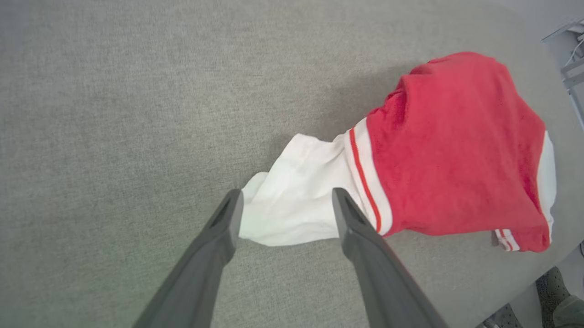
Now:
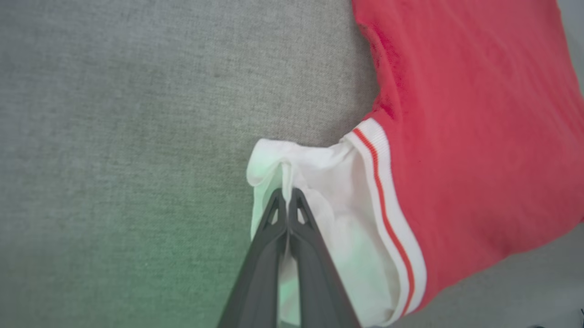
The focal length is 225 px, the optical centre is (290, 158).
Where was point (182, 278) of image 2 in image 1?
out of view
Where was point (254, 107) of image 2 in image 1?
[232, 281]
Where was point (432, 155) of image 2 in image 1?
hidden
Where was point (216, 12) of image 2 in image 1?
[184, 224]
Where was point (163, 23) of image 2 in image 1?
[150, 251]
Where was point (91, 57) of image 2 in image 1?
[112, 300]
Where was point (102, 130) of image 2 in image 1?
out of view
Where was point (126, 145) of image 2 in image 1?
out of view
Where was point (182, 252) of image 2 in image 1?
out of view
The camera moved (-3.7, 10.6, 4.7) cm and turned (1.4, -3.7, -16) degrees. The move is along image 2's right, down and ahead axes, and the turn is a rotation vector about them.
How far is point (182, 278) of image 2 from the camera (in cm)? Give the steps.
In image 1: out of view, so can't triangulate
Depth ≈ 10.3 cm
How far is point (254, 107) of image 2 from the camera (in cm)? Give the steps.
In image 1: (232, 281)
Lens distortion: small
With the camera's turn undone = (232, 281) rotated by (-1.4, 3.7, 16) degrees = (214, 267)
Shift in y = 267 − 107 = 160 px
Pixels from centre = 267 − 158 = 109 px
Depth = (focal length × move down − pixels from centre × move ahead) ÷ shift = (225 × 10.6 − 109 × 4.7) ÷ 160 = (2385 − 512.3) ÷ 160 = 1872.7 ÷ 160 = 11.7 cm
